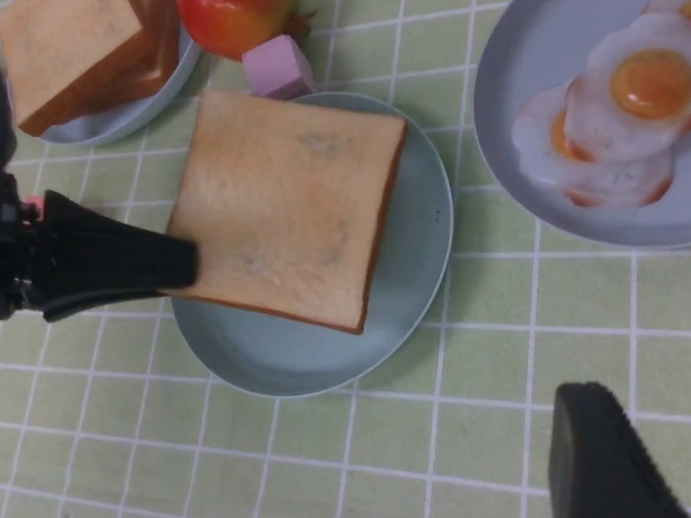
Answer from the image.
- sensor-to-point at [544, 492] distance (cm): 32.8
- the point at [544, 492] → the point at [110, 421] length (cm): 27.6
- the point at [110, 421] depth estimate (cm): 45.6
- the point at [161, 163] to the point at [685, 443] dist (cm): 37.9
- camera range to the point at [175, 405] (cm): 43.7
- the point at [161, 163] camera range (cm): 50.9
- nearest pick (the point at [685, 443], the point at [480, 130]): point at [685, 443]
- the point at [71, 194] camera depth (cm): 54.0
